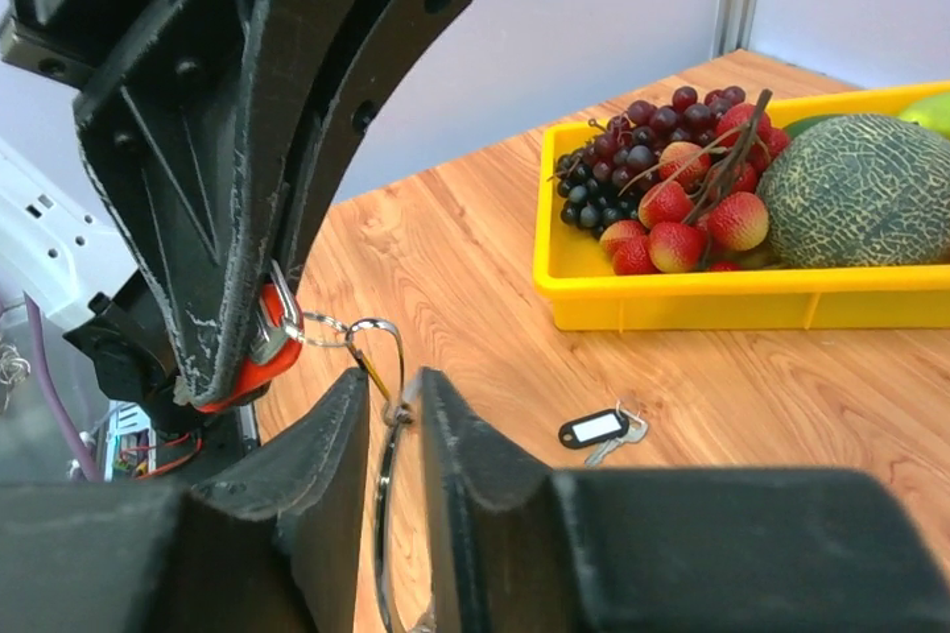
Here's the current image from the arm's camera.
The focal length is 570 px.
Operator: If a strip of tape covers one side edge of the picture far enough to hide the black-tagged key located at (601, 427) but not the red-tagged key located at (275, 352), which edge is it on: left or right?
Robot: right
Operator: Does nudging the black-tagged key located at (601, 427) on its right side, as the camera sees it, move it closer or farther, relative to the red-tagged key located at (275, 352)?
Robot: closer
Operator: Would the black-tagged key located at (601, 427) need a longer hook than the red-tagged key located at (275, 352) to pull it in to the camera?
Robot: yes
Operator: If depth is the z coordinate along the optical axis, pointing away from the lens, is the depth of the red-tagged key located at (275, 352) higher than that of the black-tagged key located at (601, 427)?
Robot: no
